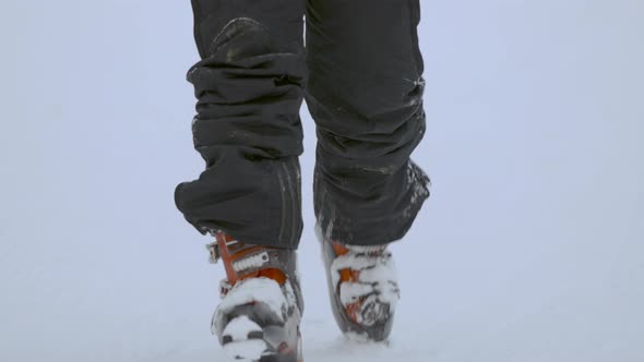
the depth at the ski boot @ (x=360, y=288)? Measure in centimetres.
About 228.5 centimetres from the camera.
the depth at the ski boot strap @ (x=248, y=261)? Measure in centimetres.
About 198.5 centimetres from the camera.
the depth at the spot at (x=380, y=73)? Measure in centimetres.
About 214.4 centimetres from the camera.
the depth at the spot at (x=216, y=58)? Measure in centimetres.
About 196.3 centimetres from the camera.
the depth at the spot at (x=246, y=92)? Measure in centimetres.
About 194.8 centimetres from the camera.
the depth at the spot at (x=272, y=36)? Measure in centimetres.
About 196.8 centimetres from the camera.
